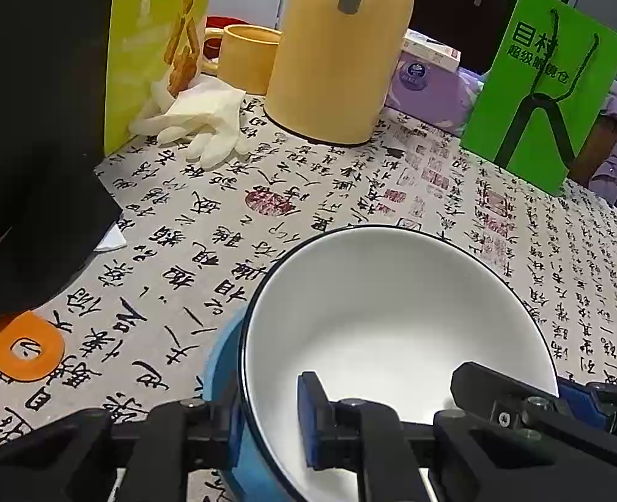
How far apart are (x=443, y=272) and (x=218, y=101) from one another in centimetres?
36.3

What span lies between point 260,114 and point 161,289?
0.316 metres

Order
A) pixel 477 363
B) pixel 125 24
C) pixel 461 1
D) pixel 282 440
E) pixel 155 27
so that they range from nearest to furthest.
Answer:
pixel 282 440 < pixel 477 363 < pixel 125 24 < pixel 155 27 < pixel 461 1

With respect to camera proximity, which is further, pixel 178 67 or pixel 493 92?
pixel 493 92

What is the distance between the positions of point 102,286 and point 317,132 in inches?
12.49

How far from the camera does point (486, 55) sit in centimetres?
419.0

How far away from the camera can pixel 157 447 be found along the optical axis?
7.7 centimetres

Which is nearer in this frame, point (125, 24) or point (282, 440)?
point (282, 440)

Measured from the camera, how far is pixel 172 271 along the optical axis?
1.012ft

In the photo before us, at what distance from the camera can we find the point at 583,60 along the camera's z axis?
0.512 meters

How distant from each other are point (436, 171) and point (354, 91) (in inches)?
5.74

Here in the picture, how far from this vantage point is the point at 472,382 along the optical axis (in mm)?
155

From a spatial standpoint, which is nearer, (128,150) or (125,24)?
(125,24)

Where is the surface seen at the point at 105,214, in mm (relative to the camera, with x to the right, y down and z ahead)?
(-151, -28, 318)

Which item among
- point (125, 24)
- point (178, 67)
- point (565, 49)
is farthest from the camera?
point (565, 49)

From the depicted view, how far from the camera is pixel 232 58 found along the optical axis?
568 millimetres

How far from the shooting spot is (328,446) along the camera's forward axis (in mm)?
97

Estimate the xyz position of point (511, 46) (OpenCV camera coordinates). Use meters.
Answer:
(0.288, -0.285, 0.550)

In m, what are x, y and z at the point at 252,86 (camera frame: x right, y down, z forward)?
(-0.072, -0.220, 0.580)

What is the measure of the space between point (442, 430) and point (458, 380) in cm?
8.0

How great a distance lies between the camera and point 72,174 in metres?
0.301

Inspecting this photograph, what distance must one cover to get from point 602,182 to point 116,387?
4.399 ft

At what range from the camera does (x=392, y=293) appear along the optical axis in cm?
17.6
